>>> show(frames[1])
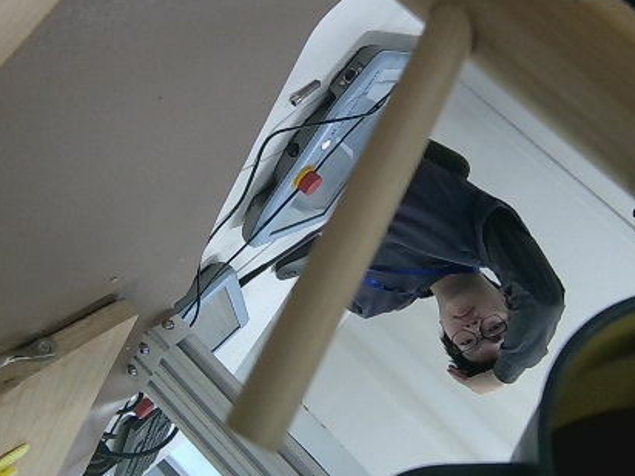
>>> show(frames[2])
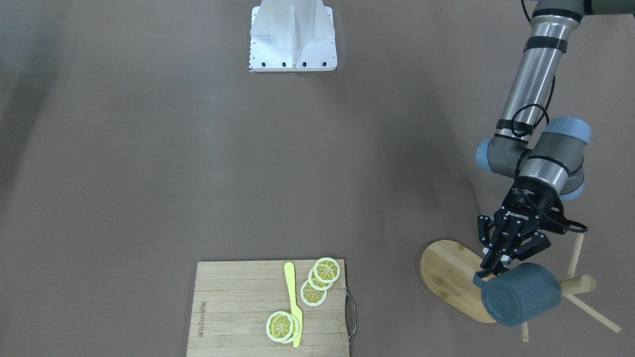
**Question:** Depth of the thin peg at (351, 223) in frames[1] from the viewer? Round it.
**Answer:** about 12 cm

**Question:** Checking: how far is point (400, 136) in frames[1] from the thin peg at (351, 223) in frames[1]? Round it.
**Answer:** about 2 cm

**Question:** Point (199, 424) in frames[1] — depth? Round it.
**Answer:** about 55 cm

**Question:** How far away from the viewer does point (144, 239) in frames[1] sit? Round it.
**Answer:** about 43 cm

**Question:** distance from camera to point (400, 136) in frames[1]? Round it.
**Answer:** about 12 cm

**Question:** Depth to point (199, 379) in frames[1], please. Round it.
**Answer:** about 54 cm

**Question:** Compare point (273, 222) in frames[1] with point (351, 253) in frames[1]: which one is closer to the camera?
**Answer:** point (351, 253) in frames[1]

